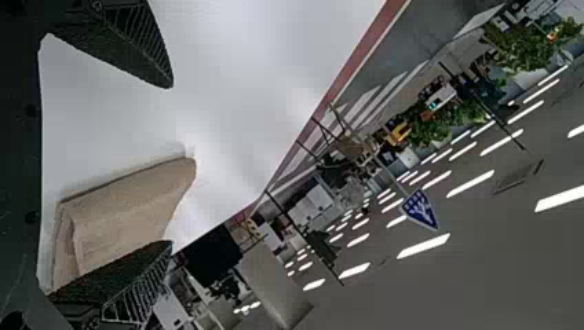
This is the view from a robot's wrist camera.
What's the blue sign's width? Approx. 0.44 m
